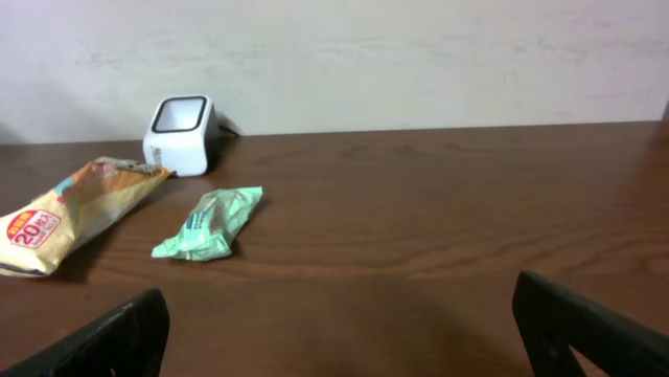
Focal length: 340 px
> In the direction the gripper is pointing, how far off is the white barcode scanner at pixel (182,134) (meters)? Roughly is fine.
0.39 meters
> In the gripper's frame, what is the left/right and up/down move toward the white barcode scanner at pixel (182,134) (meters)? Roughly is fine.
0.21 meters left; 0.06 meters down
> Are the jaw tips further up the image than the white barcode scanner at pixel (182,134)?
no
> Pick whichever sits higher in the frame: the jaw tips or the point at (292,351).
the jaw tips
